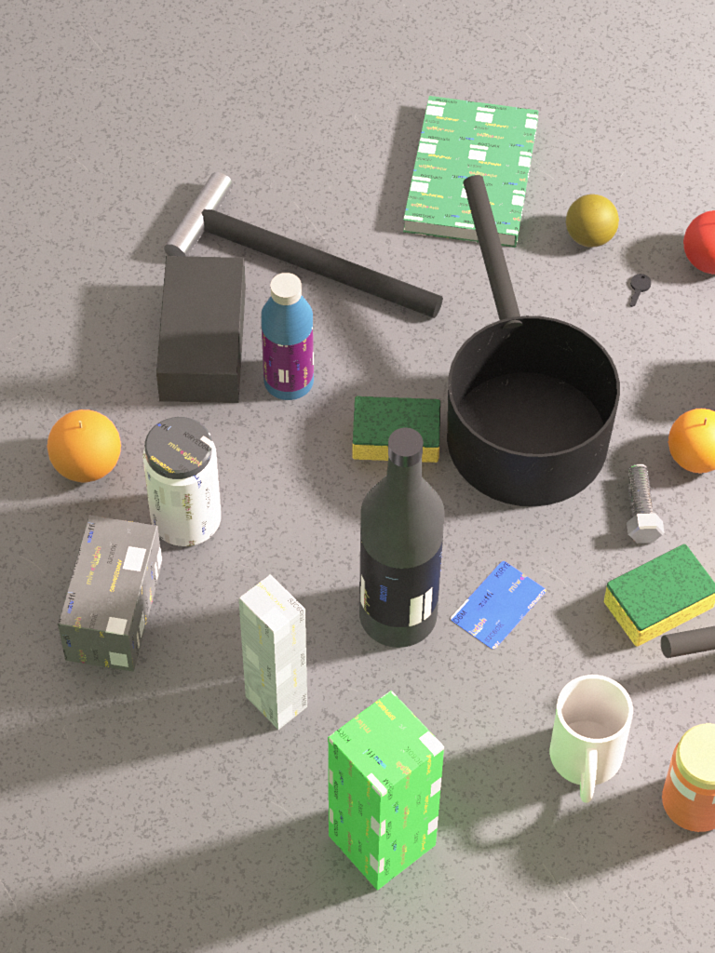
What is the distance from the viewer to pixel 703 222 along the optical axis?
8.173 ft

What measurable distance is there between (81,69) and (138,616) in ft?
2.452

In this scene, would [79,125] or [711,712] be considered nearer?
[711,712]

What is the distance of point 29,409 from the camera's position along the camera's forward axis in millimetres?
2428

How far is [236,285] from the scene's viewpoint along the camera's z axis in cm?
245.2

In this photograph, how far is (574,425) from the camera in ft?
7.930

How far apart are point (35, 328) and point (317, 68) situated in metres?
0.470

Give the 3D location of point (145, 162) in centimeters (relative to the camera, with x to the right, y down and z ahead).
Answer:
(-23.3, -34.6, 260.8)

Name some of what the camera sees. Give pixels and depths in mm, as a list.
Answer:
- pot [527,393]: 2439 mm
- sponge [390,418]: 2385 mm

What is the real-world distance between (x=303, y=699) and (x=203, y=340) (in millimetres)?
411

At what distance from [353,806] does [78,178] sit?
2.856ft

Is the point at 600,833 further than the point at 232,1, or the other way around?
the point at 232,1

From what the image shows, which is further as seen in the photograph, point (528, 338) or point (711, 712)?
point (528, 338)

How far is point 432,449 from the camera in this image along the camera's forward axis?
2375mm

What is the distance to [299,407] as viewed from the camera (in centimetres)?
243.2

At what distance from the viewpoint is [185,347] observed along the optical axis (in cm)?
240.8

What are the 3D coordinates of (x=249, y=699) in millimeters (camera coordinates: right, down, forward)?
(-103, 212, 2247)

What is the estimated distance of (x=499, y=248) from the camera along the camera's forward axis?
240.9cm
